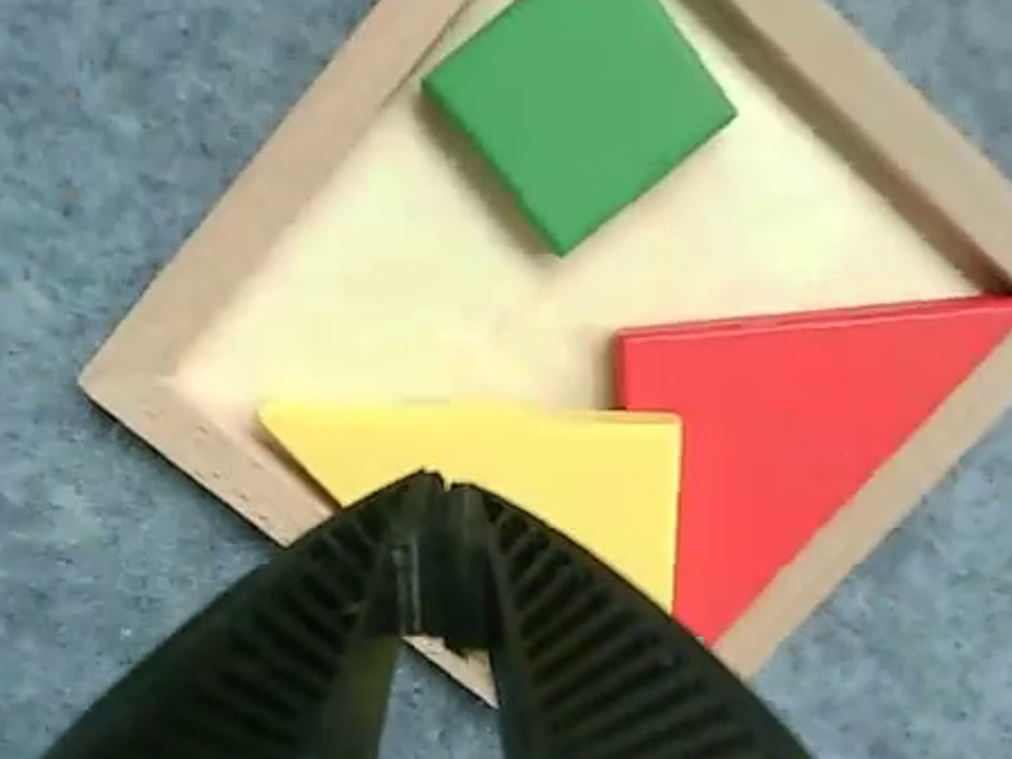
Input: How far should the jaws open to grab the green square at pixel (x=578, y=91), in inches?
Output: 1.4 in
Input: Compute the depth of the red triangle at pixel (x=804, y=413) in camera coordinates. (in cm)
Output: 16.8 cm
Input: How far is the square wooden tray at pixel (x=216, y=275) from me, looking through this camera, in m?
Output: 0.166 m
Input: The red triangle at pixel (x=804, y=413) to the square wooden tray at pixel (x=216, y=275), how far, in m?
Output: 0.099 m
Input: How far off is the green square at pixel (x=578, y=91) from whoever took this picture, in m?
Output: 0.155 m
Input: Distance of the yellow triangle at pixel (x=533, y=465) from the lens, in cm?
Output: 16.2 cm
